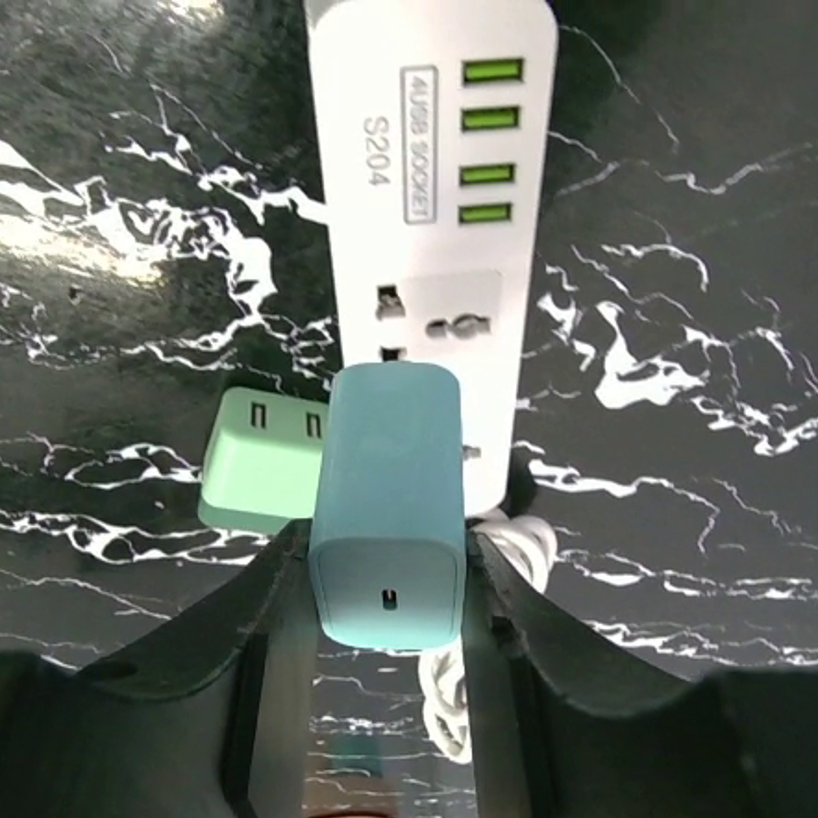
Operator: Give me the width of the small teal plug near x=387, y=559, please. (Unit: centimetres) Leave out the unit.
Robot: 2.6
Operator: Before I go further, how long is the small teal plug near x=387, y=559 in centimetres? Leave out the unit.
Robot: 5.7
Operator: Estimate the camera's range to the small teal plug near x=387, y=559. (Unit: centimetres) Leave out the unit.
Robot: 12.7
